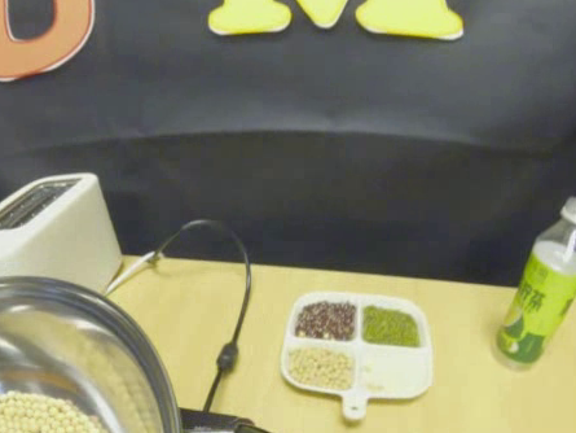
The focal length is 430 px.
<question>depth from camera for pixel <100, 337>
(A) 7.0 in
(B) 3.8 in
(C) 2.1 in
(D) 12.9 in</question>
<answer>(A) 7.0 in</answer>
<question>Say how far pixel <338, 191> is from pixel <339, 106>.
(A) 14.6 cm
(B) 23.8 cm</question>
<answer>(A) 14.6 cm</answer>
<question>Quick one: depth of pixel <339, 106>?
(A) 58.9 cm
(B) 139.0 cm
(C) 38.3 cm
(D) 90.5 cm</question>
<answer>(A) 58.9 cm</answer>
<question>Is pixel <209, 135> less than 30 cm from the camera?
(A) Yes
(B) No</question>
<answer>(B) No</answer>
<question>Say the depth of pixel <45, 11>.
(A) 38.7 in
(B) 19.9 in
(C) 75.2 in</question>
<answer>(B) 19.9 in</answer>
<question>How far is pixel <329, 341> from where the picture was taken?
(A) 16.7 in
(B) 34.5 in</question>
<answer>(A) 16.7 in</answer>
